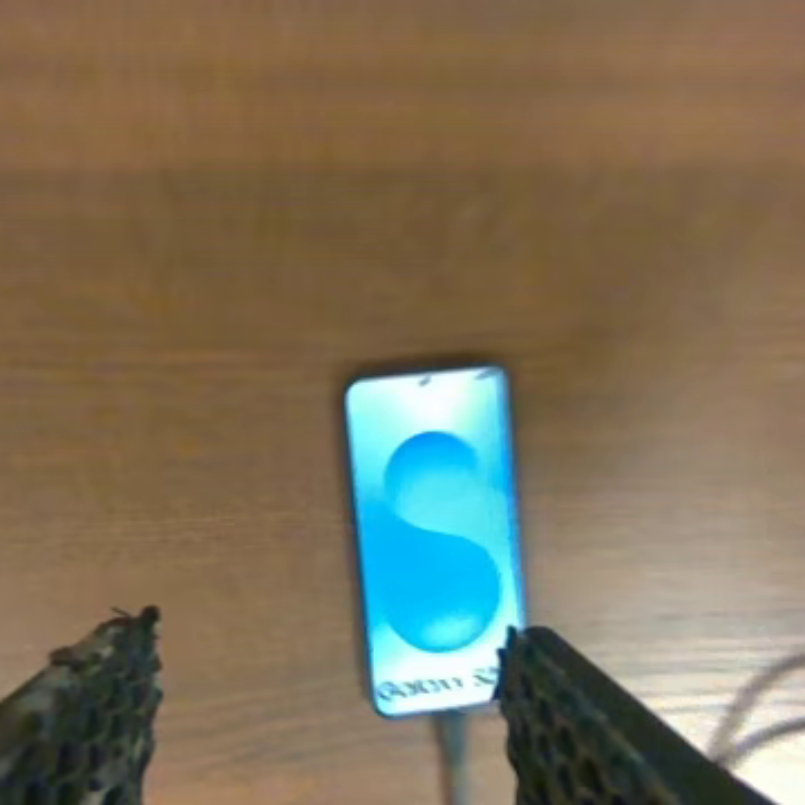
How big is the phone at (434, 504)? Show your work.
Physical span: about 15.7 cm
Edge pixels: (423, 371), (453, 707)
Span in the image = sqrt((453 - 423)^2 + (707 - 371)^2) = 337 px
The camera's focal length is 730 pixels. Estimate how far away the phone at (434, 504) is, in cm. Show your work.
Depth = focal length * physical span / span in the image = 730 * 15.7 / 337 = 34.0 cm
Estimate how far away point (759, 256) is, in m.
0.360
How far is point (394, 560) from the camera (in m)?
0.332
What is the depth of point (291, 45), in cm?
32.7
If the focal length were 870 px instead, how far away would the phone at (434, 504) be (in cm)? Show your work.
Depth = focal length * physical span / span in the image = 870 * 15.7 / 337 = 40.5 cm
